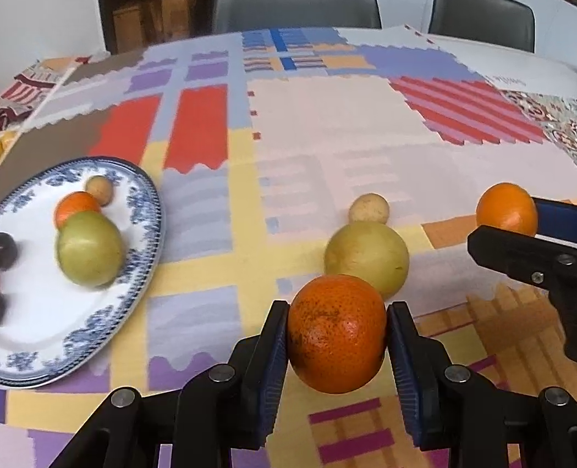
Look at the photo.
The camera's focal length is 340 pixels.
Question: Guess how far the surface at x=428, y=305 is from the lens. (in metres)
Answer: 0.199 m

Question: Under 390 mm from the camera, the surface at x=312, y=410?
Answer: yep

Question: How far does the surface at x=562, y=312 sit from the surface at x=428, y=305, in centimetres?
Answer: 12.1 cm

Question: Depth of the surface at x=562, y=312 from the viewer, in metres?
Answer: 0.079 m

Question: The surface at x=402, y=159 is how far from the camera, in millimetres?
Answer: 296 mm

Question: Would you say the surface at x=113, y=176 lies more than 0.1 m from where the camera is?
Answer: yep

